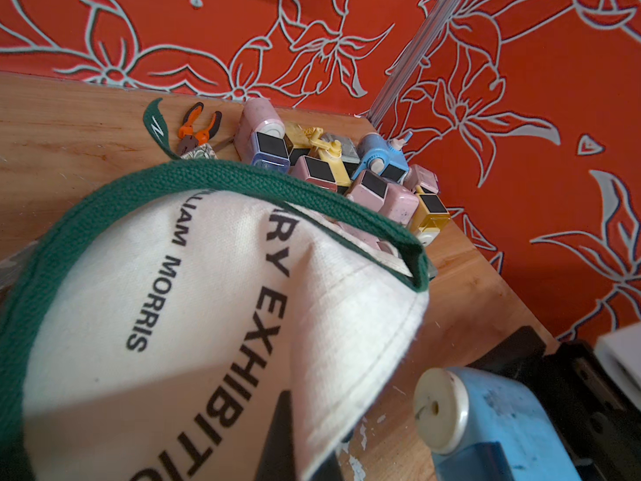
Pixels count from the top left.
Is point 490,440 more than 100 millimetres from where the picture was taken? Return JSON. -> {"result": true}
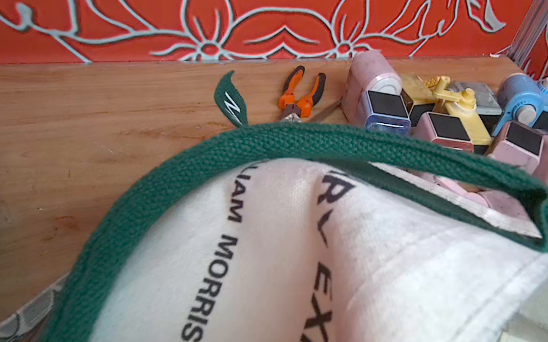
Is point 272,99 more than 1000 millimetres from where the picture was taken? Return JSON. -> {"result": false}
